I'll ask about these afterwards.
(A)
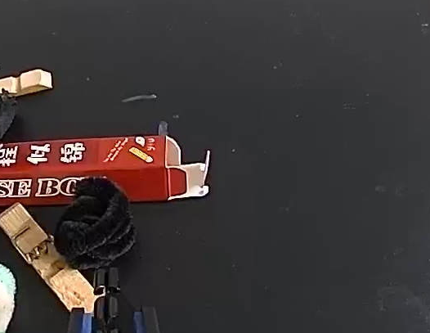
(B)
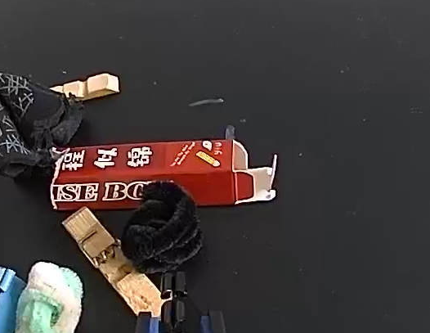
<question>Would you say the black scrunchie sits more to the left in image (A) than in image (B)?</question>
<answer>yes</answer>
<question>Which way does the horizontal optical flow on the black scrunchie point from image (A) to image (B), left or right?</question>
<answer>right</answer>
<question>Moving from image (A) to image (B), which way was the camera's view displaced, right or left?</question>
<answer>left</answer>
